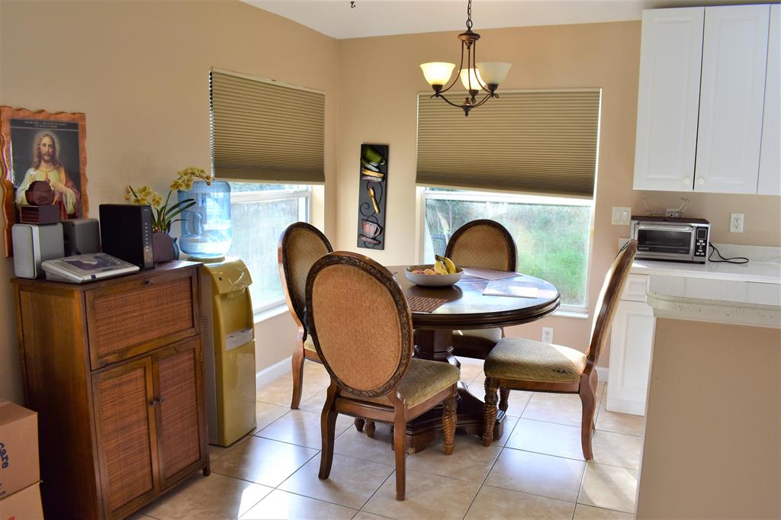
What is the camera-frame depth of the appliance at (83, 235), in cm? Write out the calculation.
Edges: (63, 237), (100, 237)
Real span across the view ~ 15.8 cm
Span in pixels = 100 - 63 = 37 px
Focal length ~ 590 px
Depth = focal length * real span / span in pixels = 590 * 15.8 / 37 = 251.9 cm
